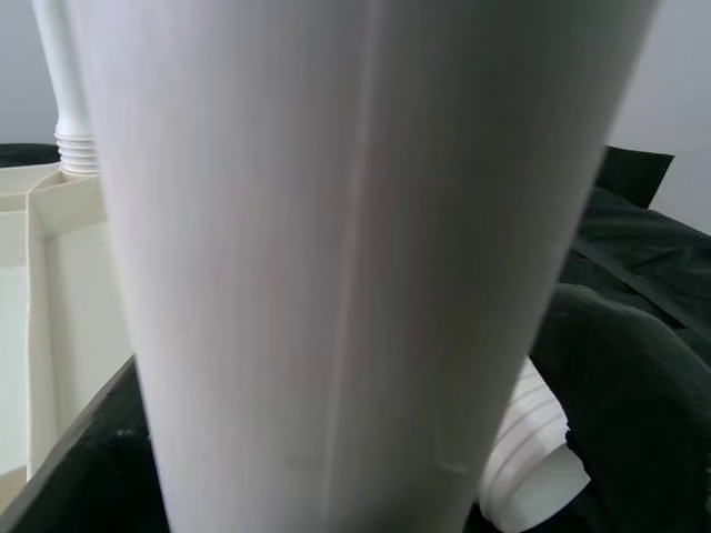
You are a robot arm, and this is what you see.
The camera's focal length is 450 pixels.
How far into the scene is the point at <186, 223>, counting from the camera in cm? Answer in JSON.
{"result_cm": 5.2}
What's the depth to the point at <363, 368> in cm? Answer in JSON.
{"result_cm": 5.4}
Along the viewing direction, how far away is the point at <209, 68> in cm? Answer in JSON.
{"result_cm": 4.5}
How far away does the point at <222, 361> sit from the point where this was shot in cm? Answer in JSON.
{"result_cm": 5.7}
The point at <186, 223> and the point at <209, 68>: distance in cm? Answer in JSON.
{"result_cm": 1.7}
